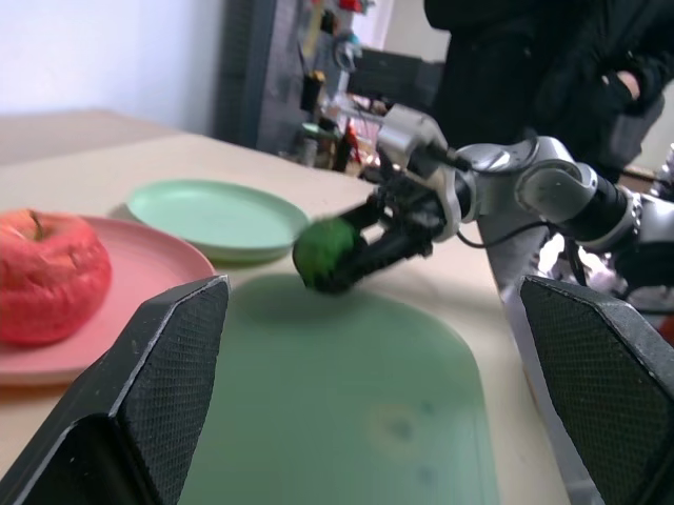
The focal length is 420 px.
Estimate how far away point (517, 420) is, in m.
0.283
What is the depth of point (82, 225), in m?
0.248
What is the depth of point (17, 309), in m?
0.213
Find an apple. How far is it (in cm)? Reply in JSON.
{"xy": [55, 260], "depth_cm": 22.0}
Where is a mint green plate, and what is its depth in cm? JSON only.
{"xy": [237, 223], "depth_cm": 47.5}
